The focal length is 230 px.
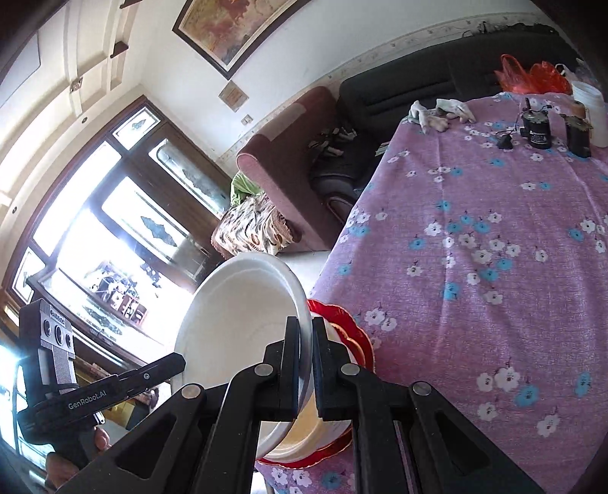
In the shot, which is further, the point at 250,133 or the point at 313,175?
the point at 250,133

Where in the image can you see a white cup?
[591,114]

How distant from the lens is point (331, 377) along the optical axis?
74 mm

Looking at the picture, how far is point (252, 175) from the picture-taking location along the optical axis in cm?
128.7

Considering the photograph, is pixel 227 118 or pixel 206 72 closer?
pixel 206 72

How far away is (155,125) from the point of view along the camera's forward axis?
2354mm

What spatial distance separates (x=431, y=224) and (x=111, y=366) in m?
3.117

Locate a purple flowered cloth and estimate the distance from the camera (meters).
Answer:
(475, 236), 0.237 meters

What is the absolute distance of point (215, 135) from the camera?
258.7 cm

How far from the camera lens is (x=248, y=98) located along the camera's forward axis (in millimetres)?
1893

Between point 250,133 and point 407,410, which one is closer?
point 407,410

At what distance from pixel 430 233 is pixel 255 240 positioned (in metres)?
1.766

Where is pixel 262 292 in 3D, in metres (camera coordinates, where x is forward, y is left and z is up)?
(0.179, 0.029, -0.023)

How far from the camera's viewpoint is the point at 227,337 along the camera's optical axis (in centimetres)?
19.4

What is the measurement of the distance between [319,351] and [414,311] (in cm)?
19.9

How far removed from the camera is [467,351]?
0.173m

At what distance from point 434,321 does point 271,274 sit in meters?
0.184

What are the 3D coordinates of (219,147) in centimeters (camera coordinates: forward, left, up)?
(277.4, 110.1, 156.9)

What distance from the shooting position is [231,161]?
2.907m
